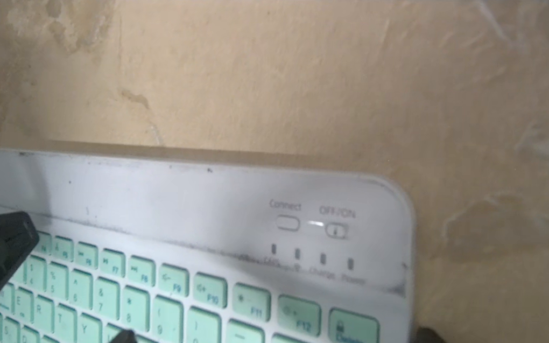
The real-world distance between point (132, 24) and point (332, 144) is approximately 0.098 m.
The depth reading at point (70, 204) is 0.161 m.
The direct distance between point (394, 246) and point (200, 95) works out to 0.081 m.
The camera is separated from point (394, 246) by 0.098 m.
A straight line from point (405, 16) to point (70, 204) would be 0.151 m long.
